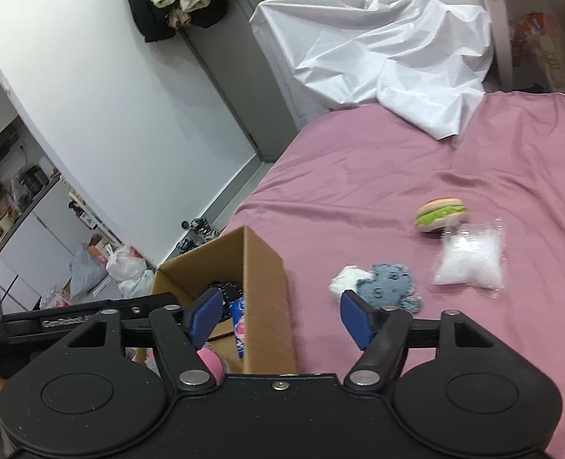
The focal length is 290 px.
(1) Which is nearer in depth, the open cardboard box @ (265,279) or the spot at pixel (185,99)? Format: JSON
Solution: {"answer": "open cardboard box @ (265,279)"}
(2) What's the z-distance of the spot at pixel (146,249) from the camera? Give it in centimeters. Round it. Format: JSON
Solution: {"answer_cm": 132}
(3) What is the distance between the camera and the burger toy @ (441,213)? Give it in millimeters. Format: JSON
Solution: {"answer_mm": 264}
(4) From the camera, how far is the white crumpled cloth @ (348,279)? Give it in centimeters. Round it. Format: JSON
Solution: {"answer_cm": 29}
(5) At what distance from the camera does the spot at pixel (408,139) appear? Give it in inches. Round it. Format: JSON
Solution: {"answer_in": 17}
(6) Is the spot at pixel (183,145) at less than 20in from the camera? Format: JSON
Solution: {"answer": false}
